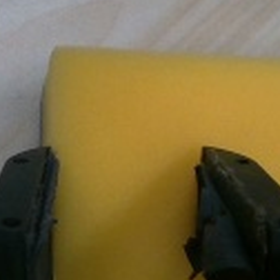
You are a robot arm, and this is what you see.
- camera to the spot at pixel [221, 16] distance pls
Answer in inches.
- 6.2in
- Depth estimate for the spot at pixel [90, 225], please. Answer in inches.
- 3.6in
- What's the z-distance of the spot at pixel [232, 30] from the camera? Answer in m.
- 0.156m
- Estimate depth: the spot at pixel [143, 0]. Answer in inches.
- 5.9in
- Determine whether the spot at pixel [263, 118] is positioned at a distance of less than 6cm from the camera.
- no
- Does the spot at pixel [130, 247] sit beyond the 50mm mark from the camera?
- yes
